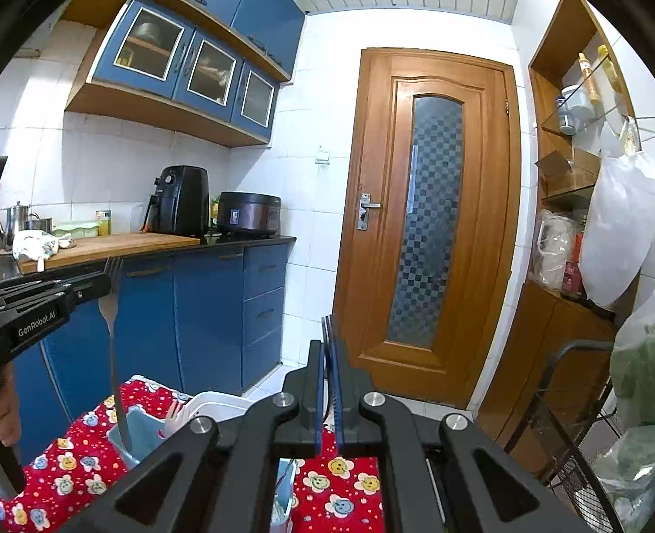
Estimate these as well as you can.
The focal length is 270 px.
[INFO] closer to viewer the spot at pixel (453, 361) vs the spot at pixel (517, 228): The spot at pixel (517, 228)
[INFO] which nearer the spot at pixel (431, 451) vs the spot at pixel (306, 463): The spot at pixel (431, 451)
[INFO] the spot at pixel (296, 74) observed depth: 131 centimetres
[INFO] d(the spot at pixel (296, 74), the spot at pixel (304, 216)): 91 centimetres
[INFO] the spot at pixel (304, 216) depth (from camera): 142 centimetres
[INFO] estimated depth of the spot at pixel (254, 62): 107 centimetres
